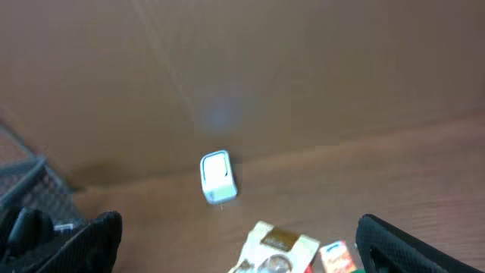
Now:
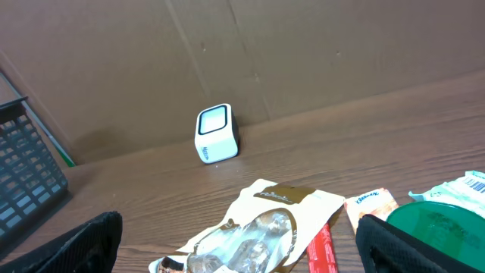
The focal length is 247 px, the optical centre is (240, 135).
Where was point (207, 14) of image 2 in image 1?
[205, 82]
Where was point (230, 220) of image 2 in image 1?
[245, 260]
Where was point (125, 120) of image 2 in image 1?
[126, 157]
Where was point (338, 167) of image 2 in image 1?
[313, 214]
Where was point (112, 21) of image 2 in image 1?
[116, 82]
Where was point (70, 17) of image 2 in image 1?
[72, 76]
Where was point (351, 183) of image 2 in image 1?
[322, 230]
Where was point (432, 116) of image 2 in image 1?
[372, 171]
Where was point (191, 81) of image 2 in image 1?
[190, 129]
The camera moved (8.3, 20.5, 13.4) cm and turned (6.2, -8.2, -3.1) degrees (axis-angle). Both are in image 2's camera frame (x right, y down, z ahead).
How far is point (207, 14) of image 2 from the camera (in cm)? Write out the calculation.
In image 1: (205, 82)
Lens distortion: small
Corrected for the turn = (205, 82) rotated by (-6.2, 8.2, 3.1) degrees = (243, 109)
Shift in y = 109 − 14 = 95 px
Pixels from centre = 109 − 135 = -26 px
Depth = (focal length × move down − pixels from centre × move ahead) ÷ shift = (247 × 20.5 − (-26) × 13.4) ÷ 95 = (5063.5 − (-348.4)) ÷ 95 = 5411.9 ÷ 95 = 57.0 cm
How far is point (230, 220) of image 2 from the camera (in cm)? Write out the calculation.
In image 1: (245, 260)
Lens distortion: small
Corrected for the turn = (245, 260) rotated by (-6.2, 8.2, 3.1) degrees = (274, 299)
Shift in y = 299 − 220 = 79 px
Pixels from centre = 299 − 135 = 164 px
Depth = (focal length × move down − pixels from centre × move ahead) ÷ shift = (247 × 20.5 − 164 × 13.4) ÷ 79 = (5063.5 − 2197.6) ÷ 79 = 2865.9 ÷ 79 = 36.3 cm
